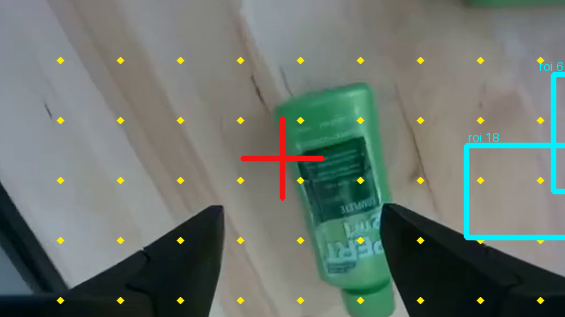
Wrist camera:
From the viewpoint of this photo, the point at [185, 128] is 15.3 cm away.
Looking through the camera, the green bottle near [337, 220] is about 13.1 cm away.
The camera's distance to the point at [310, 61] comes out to 14.4 cm.
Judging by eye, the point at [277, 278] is 16.8 cm from the camera.
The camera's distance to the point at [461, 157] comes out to 15.0 cm.
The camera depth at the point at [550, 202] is 15.2 cm.
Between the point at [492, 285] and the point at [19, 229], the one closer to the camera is the point at [492, 285].
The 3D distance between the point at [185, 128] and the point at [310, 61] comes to 6.1 cm.
